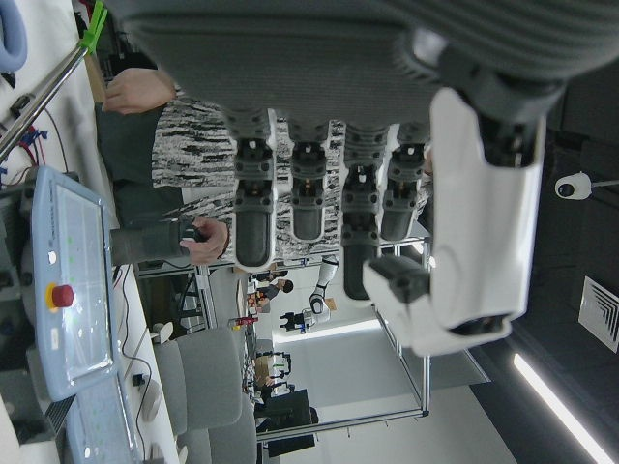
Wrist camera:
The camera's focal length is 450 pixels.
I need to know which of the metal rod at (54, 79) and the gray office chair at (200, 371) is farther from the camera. the gray office chair
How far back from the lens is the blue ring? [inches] 20.6 in
